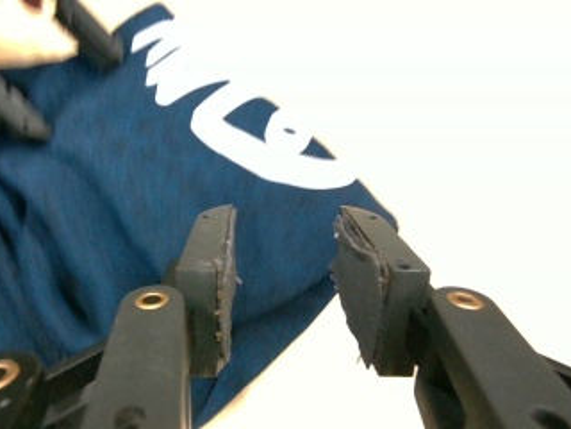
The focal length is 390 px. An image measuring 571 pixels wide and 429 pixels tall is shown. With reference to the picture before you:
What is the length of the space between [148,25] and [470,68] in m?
0.212

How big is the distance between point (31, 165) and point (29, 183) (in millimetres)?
12

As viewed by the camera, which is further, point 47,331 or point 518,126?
point 518,126

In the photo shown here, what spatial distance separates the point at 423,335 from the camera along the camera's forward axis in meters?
0.070

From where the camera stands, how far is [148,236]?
16.9 centimetres

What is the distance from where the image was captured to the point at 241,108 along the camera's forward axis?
195 millimetres

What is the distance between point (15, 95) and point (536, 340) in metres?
0.264

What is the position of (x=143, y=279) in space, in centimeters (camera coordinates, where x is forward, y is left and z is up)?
(16.5, 6.2, -2.8)

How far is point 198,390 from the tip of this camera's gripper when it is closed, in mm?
83

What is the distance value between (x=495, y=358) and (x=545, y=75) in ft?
0.952

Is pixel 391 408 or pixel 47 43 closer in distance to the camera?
pixel 391 408

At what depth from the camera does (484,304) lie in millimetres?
69

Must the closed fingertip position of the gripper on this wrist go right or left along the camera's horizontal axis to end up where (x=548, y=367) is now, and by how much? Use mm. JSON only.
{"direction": "right", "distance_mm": 37}

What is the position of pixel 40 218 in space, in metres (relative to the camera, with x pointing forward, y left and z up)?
(0.167, 0.112, -0.002)

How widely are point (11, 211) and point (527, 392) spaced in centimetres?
20.0

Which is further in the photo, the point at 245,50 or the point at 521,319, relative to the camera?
the point at 245,50

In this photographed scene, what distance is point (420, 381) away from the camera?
72 millimetres

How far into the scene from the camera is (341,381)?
0.546 ft

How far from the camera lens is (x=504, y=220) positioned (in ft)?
0.709

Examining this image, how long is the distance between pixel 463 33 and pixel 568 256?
17.5cm

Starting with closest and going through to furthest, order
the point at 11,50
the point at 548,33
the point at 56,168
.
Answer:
the point at 56,168, the point at 11,50, the point at 548,33

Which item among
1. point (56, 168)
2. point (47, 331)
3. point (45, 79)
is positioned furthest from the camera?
point (45, 79)

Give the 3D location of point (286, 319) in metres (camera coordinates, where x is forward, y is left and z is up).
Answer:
(0.169, 0.000, -0.045)

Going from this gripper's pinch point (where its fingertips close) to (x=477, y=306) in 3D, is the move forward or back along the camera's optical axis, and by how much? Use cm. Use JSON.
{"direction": "back", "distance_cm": 4.4}

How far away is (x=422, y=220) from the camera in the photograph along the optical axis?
210 millimetres

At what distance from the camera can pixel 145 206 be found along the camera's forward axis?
0.570ft

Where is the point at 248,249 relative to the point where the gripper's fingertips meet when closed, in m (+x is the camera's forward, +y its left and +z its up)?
(0.057, 0.015, -0.009)
